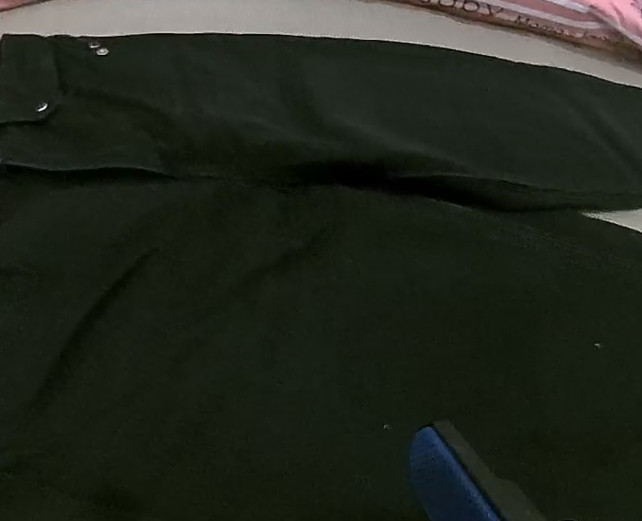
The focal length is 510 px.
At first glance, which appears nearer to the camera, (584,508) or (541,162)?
(584,508)

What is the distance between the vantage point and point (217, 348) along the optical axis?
20.7 cm

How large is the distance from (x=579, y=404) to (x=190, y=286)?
0.192 meters

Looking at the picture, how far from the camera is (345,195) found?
0.906ft

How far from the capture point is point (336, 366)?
211 mm

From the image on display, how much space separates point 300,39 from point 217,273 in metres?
0.264

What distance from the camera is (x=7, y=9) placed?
0.467m

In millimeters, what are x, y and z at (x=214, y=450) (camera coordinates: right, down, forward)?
(-37, 71, 178)

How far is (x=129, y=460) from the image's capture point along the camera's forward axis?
16.9 cm

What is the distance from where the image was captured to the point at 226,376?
0.199 meters

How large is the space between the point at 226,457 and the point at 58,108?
256 millimetres

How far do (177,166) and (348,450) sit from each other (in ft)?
0.571

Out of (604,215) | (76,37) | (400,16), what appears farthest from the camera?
(400,16)

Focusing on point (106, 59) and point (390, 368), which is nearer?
point (390, 368)

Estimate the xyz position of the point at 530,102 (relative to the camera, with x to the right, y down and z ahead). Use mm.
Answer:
(180, -127, 389)

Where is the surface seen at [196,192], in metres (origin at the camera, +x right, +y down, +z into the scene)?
(-0.064, -0.036, 0.261)

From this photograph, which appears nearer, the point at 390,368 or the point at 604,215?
the point at 390,368

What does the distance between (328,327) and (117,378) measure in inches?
3.61

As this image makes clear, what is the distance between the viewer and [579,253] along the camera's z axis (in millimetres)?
280

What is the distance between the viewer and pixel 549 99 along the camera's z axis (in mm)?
401

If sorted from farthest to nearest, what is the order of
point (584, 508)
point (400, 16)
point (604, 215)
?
point (400, 16) → point (604, 215) → point (584, 508)

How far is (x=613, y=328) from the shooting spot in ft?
0.810

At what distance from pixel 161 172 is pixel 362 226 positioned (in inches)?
4.37
